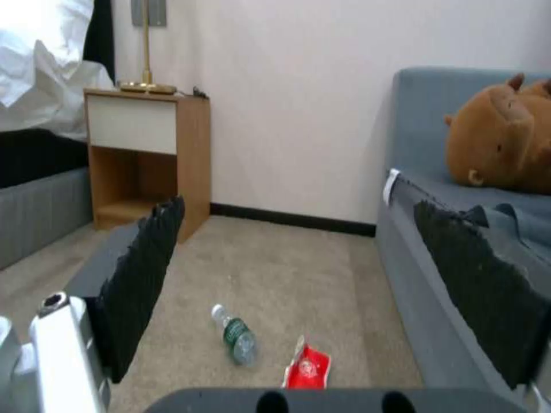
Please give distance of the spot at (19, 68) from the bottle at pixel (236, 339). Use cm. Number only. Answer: 86.8
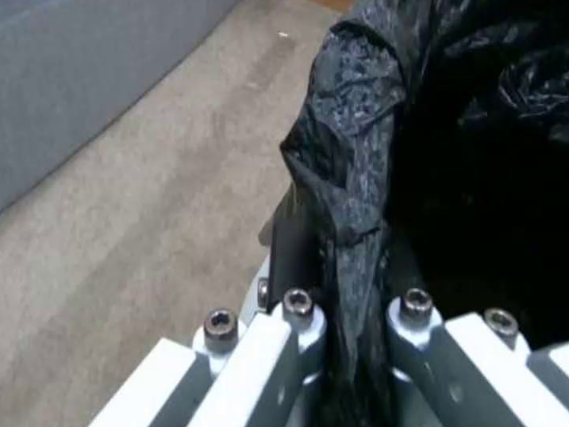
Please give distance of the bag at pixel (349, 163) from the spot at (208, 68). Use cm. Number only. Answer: 72.4
